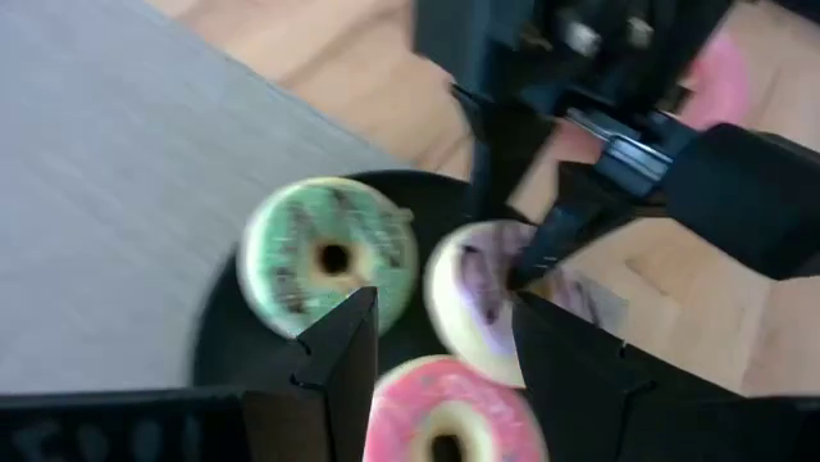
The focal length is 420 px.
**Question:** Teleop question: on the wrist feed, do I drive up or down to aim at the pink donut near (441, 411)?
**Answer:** Down, in its own frame.

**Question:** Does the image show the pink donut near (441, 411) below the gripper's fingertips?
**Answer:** Yes.

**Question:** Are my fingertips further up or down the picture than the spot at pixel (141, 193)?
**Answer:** The fingertips are further down in the picture.

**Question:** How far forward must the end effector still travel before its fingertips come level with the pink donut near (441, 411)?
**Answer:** 3.8 centimeters more.

